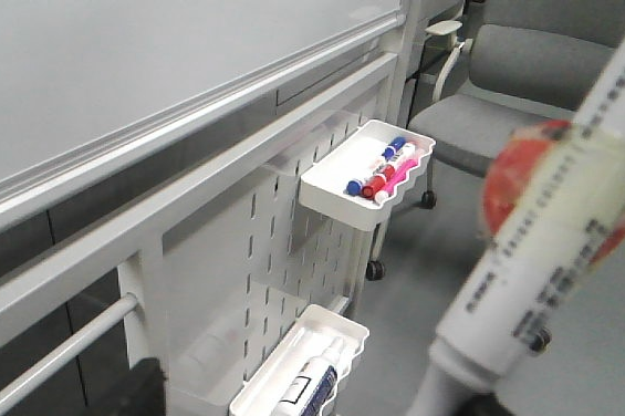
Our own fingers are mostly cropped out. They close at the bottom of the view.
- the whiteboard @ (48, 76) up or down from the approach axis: up
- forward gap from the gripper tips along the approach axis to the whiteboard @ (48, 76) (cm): 14.3
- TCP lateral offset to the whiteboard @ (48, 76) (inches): left: 4.0
